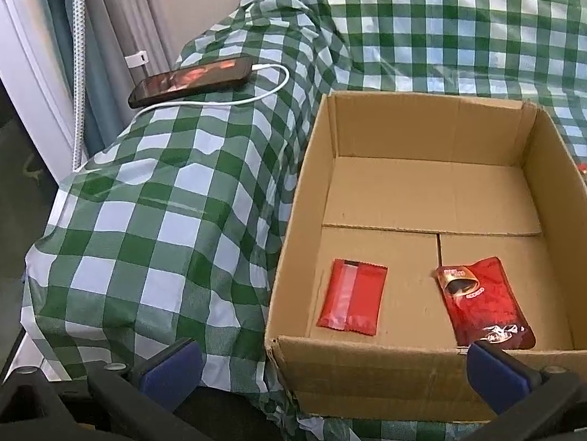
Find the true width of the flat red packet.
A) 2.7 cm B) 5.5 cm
B) 5.5 cm
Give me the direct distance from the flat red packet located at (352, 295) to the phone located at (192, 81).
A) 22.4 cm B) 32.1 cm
B) 32.1 cm
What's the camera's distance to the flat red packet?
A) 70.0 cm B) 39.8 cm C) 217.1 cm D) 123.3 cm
B) 39.8 cm
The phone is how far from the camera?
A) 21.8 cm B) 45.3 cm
B) 45.3 cm
